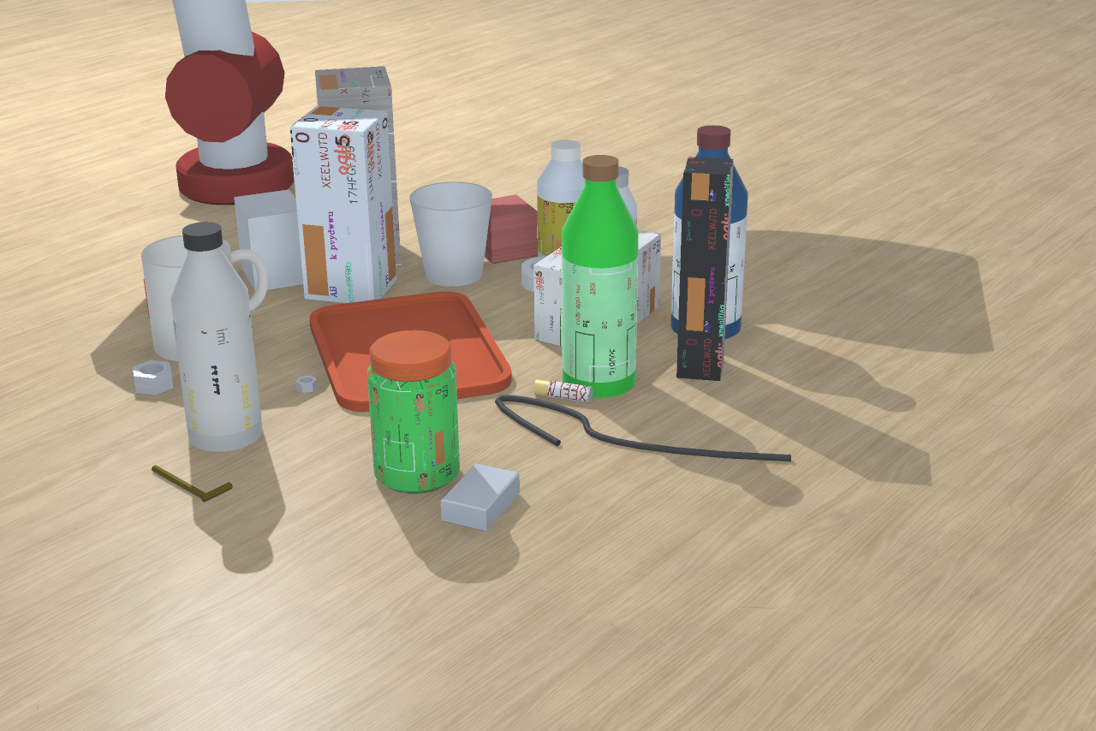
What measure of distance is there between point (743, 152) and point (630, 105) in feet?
0.78

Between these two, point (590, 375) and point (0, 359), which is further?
point (0, 359)

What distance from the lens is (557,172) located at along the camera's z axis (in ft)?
5.09

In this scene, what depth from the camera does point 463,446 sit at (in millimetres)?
1270

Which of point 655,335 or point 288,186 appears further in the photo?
point 288,186

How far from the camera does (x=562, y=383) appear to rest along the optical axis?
1338 mm

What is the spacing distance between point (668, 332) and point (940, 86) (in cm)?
90.4

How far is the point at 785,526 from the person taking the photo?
3.799ft

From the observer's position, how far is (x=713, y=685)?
992 mm

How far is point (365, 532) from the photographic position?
45.48 inches

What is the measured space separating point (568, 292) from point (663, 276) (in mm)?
282

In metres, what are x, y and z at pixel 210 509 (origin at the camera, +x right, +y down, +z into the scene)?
(-0.259, 0.111, 1.186)

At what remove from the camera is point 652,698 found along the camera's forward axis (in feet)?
3.22

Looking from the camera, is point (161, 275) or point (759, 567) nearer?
point (759, 567)

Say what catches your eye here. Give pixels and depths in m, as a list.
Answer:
- box (271, 236): 1.530 m
- block (511, 230): 1.601 m

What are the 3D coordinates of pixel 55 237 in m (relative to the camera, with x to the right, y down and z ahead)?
(-0.538, -0.140, 1.685)

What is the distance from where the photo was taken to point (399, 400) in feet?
3.81

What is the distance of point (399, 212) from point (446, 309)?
0.28 metres
